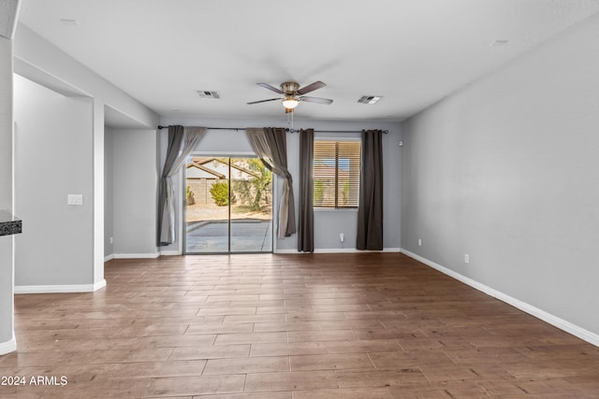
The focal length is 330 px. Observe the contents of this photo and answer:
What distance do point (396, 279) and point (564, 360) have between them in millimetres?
2362

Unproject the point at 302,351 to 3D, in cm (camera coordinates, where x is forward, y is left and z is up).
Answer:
(256, -3, -120)

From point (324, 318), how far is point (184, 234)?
4.16 metres

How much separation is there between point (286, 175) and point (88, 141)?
11.4ft

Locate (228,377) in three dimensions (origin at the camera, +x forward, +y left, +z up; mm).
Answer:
(2205, 479, -1213)

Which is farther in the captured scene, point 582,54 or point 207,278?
point 207,278

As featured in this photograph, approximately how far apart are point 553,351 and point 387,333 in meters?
1.27

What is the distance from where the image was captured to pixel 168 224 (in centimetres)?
629

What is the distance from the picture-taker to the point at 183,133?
6473mm

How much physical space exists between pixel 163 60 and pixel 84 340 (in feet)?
9.78

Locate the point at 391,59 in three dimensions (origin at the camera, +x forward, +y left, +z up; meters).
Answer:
(3.70, -1.05, 1.60)

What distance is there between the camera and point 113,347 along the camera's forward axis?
2.63 meters

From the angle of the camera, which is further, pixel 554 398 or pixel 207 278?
pixel 207 278

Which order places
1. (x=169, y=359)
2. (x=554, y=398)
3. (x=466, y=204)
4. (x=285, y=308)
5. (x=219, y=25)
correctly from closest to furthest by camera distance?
(x=554, y=398)
(x=169, y=359)
(x=219, y=25)
(x=285, y=308)
(x=466, y=204)

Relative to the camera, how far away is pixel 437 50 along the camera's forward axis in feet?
11.4

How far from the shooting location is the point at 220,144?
259 inches

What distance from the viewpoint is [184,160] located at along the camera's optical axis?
641 centimetres

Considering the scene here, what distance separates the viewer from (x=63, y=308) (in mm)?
3488

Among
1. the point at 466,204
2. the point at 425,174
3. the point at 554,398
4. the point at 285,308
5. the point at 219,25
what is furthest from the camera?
the point at 425,174

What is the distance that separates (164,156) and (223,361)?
16.4 feet

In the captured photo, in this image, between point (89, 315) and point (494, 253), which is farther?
point (494, 253)

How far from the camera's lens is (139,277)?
4.84 meters

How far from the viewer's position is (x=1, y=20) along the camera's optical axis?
7.45 ft
